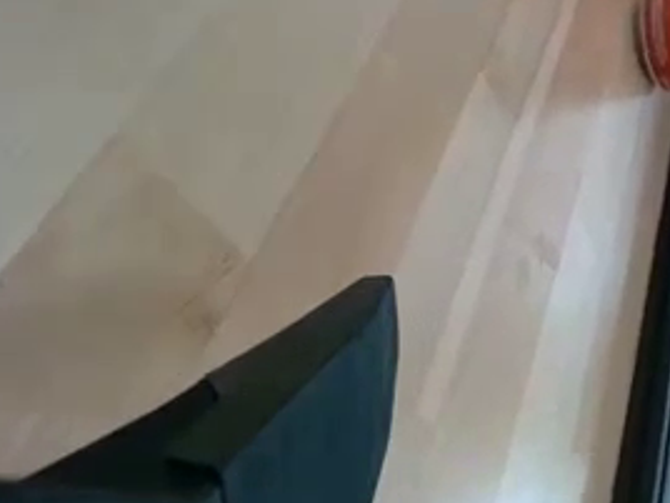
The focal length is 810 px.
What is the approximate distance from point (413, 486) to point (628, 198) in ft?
0.791

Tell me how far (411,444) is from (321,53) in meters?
0.128

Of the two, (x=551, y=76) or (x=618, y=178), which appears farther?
(x=618, y=178)

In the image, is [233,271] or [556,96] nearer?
[233,271]

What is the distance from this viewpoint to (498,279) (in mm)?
324

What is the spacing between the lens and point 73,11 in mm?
188

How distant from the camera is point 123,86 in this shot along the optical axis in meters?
0.197

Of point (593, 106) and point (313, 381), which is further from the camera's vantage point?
point (593, 106)

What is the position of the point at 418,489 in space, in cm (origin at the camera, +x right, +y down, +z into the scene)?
(2.9, 7.8, 27.6)

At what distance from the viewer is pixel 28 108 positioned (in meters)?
0.180

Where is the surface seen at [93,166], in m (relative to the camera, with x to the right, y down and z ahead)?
(-0.051, -0.019, 0.190)

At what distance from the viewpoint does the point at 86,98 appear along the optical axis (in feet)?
0.623

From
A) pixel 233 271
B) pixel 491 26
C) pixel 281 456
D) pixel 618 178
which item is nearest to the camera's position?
pixel 281 456

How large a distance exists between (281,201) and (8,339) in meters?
0.081

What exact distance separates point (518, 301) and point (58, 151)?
205 millimetres

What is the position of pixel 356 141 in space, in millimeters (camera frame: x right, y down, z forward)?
(7, -35, 261)

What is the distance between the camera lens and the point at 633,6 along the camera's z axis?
0.475 m

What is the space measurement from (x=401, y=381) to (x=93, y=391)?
0.110 metres

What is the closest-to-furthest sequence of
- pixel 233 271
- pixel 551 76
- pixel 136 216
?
pixel 136 216 < pixel 233 271 < pixel 551 76

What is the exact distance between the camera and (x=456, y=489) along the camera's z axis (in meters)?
0.293

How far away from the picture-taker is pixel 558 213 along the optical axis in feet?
1.218

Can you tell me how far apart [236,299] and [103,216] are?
4.2cm

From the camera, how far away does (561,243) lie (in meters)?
0.371
